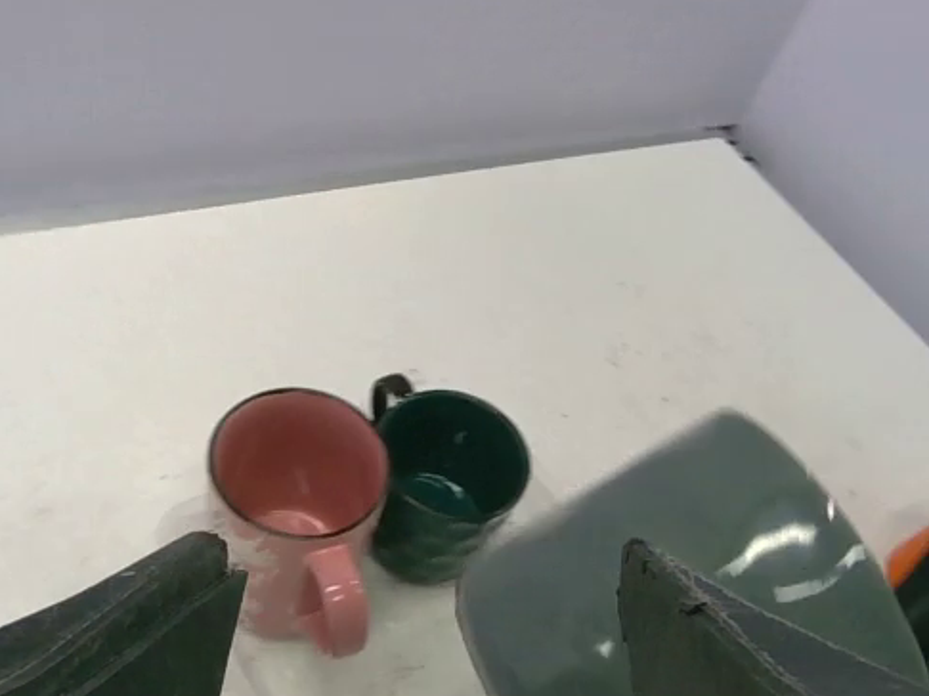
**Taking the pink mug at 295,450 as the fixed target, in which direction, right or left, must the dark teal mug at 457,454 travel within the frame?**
Left

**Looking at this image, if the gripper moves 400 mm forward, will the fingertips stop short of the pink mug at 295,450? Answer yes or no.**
No

